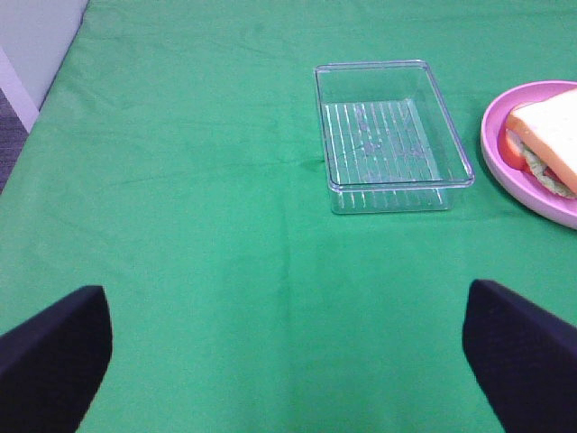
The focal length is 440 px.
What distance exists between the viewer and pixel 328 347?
36.1cm

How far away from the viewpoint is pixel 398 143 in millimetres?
506

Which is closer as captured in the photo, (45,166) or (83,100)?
(45,166)

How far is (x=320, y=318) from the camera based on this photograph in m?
0.38

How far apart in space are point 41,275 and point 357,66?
39.7 centimetres

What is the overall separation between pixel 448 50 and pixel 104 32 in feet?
1.63

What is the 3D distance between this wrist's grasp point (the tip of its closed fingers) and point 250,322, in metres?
0.27

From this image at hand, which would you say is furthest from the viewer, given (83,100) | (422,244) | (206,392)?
(83,100)

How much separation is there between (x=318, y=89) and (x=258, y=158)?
10.8 centimetres

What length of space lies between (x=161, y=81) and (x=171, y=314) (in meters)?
0.33

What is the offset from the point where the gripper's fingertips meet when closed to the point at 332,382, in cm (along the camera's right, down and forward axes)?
(3.5, 11.1, 22.4)

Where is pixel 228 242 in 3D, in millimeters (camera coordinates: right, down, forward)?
(-56, 44, 426)

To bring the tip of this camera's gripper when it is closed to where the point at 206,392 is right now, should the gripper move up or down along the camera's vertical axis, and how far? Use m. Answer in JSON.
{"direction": "down", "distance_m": 0.117}

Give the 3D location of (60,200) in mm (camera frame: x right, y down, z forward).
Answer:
(-232, 4, 462)

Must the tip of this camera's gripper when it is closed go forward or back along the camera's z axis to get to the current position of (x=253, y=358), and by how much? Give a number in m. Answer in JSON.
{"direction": "forward", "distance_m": 0.236}

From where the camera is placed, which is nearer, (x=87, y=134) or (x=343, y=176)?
(x=343, y=176)

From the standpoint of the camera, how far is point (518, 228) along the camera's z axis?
0.43 metres

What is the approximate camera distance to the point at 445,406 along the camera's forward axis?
0.33 metres

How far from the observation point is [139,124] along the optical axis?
53.4 centimetres

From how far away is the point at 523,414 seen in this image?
0.10 m

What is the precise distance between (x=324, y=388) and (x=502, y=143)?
1.051 feet

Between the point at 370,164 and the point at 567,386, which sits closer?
the point at 567,386

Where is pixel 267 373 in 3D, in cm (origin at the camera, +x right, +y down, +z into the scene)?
(-1.5, 13.8, 34.9)

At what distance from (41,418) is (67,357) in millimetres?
13

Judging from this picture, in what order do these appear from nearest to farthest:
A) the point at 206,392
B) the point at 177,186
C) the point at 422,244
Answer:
the point at 206,392, the point at 422,244, the point at 177,186

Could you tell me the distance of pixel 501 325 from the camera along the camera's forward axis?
104 millimetres

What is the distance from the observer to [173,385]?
34.5cm
